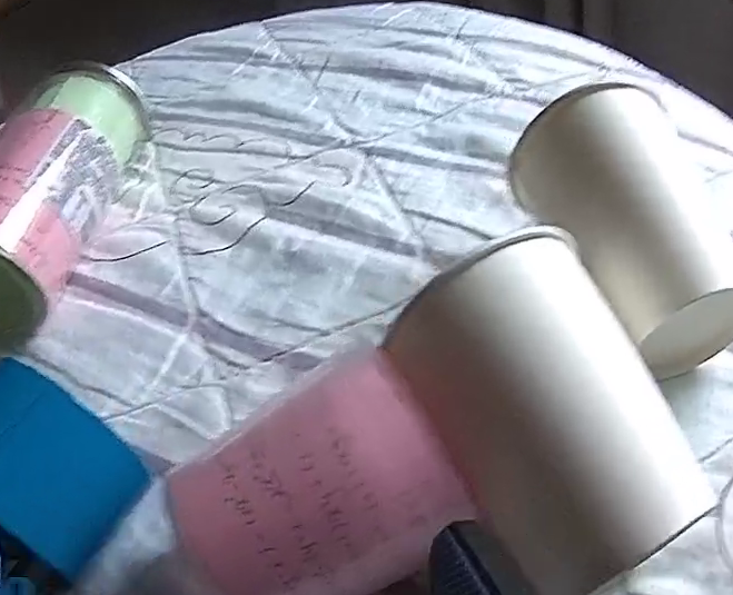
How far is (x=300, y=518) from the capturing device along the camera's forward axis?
0.154 metres

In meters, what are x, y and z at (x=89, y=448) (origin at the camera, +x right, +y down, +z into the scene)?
(-0.079, 0.043, 0.182)

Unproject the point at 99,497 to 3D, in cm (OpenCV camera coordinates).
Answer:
(-7.7, 5.8, 18.3)

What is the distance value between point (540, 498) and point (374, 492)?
40mm

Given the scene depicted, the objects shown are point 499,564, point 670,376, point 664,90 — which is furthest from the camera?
point 664,90

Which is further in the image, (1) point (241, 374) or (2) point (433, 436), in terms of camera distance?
(1) point (241, 374)

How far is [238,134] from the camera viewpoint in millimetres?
351

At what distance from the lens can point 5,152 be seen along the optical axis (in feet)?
0.863

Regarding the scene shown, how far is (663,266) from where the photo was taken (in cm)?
19.7

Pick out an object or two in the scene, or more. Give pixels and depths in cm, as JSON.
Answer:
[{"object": "pink cup", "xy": [314, 505], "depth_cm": 15.5}]

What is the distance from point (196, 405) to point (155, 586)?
0.069 meters

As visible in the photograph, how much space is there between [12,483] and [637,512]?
15.9cm

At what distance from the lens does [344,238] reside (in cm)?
28.9

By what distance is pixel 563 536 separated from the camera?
0.150 meters

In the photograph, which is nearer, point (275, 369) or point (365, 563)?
point (365, 563)

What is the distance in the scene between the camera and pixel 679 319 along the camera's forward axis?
0.194 metres

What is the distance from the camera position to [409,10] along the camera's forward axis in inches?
17.16

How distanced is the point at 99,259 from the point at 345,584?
0.200 m
